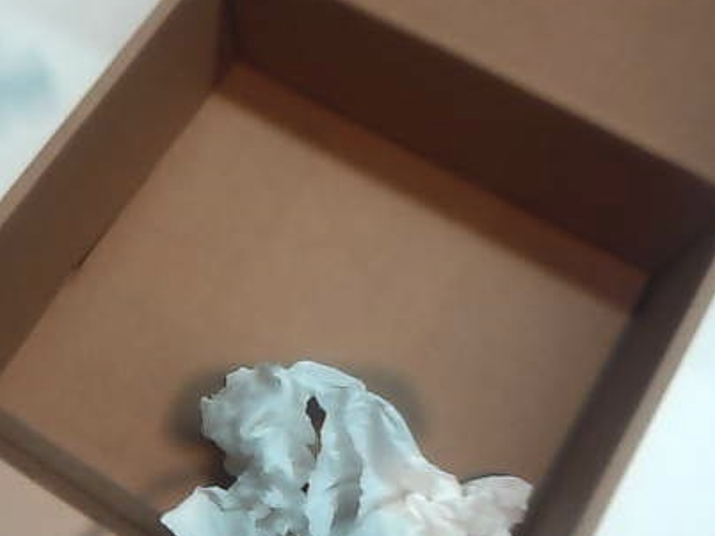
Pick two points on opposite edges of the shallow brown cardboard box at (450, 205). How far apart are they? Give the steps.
Real size ≈ 20.5 cm
Endpoints: (153, 12), (680, 354)
Size in the image = √((680 − 153)² + (354 − 12)²) = 628 px
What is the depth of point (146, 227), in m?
0.322
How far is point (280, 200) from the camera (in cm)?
32.3
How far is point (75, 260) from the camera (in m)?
0.312
